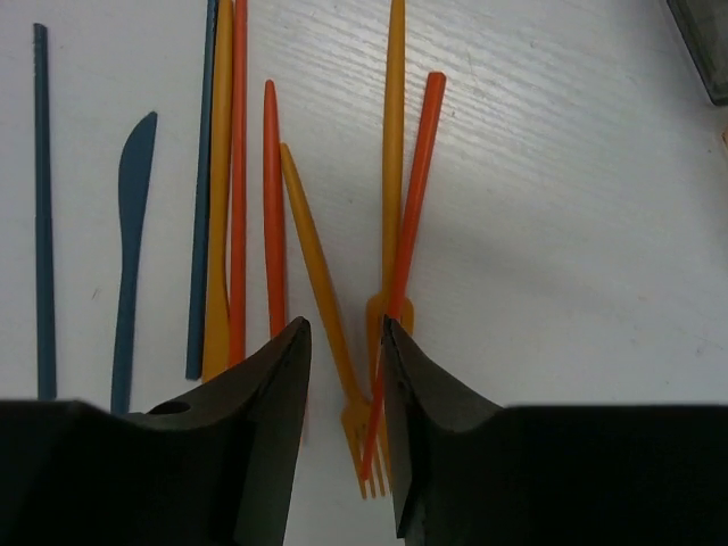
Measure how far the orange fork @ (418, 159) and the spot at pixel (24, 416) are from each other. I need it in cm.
About 17.9 centimetres, straight-line.
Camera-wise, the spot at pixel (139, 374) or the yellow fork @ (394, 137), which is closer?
The yellow fork @ (394, 137) is closest.
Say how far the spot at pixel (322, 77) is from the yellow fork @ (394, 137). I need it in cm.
The distance is about 4.0 centimetres.
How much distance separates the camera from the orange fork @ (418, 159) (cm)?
The depth is 19.4 centimetres.
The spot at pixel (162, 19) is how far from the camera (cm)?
Looks like 18.9 centimetres.
